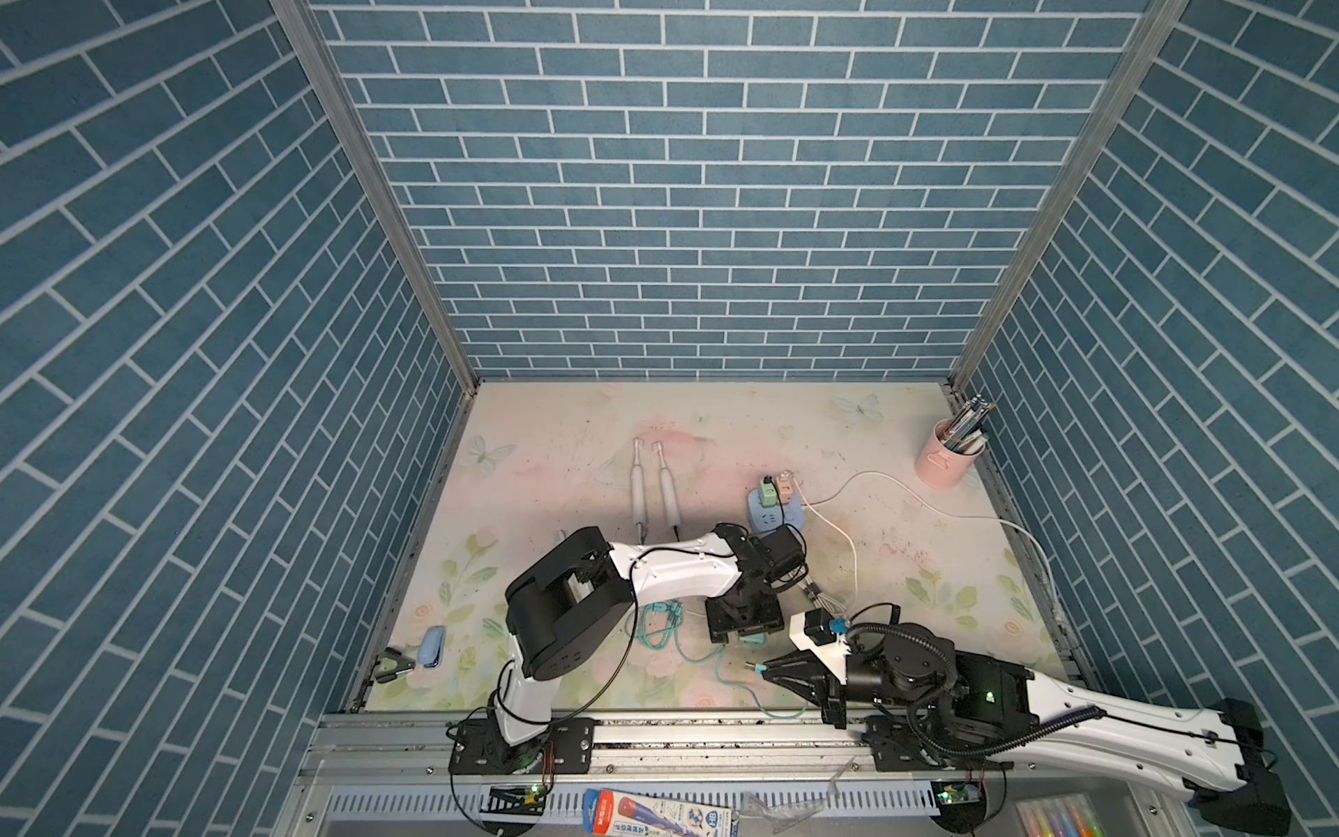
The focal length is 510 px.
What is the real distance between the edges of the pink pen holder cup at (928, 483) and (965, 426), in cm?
13.2
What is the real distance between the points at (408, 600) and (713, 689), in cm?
55.0
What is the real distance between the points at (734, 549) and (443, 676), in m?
0.560
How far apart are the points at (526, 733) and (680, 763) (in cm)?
24.9
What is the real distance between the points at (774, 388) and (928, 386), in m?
0.375
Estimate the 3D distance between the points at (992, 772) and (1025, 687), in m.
0.282
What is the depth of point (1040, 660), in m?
0.837
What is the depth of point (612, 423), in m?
1.158
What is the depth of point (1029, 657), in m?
0.842
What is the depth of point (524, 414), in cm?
118.0
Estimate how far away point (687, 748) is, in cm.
76.6
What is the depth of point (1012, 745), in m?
0.526
